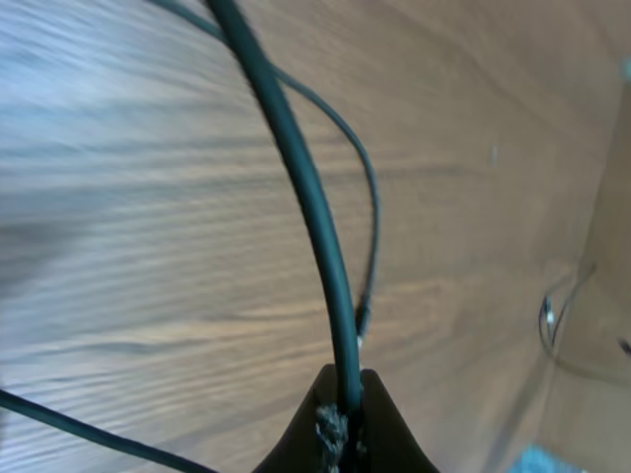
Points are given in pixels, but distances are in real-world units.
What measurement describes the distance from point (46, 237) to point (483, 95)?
1.251ft

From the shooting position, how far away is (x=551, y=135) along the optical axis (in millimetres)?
561

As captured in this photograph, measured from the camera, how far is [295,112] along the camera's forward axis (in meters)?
0.260

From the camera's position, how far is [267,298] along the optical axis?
0.913 feet

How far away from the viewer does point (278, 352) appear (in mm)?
296

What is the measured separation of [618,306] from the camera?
802mm

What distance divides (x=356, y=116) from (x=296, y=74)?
0.059 meters

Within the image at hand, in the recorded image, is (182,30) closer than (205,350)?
Yes

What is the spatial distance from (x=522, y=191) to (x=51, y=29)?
51.6 centimetres

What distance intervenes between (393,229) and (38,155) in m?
0.250

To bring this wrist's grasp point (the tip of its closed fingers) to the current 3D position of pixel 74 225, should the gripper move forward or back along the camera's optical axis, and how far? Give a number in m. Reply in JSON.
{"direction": "forward", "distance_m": 0.099}

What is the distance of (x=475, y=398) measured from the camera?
1.903ft

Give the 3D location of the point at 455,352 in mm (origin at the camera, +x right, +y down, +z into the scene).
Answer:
(167, 139, 495)

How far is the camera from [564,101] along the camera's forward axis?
1.862 feet

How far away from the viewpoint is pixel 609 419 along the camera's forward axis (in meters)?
0.819

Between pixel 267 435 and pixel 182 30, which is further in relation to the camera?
pixel 267 435

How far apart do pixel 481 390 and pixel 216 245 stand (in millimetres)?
503

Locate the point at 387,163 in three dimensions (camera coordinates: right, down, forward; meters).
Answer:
(0.056, -0.057, 0.331)

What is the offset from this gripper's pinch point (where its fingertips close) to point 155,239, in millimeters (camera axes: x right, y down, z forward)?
(-87, -32, 125)

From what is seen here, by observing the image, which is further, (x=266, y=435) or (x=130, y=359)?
(x=266, y=435)

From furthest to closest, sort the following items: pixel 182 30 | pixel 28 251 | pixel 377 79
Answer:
pixel 377 79 > pixel 182 30 > pixel 28 251

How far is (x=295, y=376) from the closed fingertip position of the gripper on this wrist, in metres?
0.229

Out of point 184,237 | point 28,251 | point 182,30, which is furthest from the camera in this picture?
point 184,237

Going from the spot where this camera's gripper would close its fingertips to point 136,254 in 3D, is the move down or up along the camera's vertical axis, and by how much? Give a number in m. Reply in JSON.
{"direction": "up", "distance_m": 0.025}

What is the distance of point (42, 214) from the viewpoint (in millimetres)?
186

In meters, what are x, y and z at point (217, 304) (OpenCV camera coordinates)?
(-0.056, 0.039, 0.253)

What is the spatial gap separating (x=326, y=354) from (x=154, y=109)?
21.4cm
